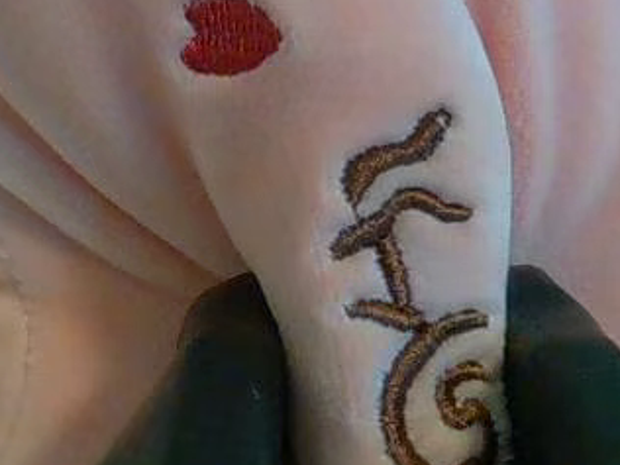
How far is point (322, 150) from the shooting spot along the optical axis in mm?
74

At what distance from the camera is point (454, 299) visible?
73mm

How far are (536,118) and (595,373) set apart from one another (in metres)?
0.033

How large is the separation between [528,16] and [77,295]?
64 millimetres

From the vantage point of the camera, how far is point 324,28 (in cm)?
7.4

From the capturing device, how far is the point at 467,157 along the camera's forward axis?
7.4cm

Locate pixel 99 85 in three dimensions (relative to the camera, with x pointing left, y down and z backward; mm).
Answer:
(22, -15, -83)

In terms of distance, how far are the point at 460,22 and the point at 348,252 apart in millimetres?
25

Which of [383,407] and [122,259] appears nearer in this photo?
[383,407]

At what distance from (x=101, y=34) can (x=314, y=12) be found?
0.072ft

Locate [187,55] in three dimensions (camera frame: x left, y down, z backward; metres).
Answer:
(0.012, -0.017, -0.078)

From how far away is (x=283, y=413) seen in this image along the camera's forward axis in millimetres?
70

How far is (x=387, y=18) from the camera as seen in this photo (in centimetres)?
7.4

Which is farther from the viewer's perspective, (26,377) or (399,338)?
(26,377)

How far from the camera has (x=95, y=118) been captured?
0.085 meters

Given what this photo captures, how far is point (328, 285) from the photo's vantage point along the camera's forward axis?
7.3 cm

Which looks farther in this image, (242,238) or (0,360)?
(0,360)

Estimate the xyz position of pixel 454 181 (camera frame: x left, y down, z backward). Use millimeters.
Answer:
(-13, -5, -73)

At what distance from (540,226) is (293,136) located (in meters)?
0.037

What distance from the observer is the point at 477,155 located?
74mm

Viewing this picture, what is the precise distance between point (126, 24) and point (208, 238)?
2.4cm
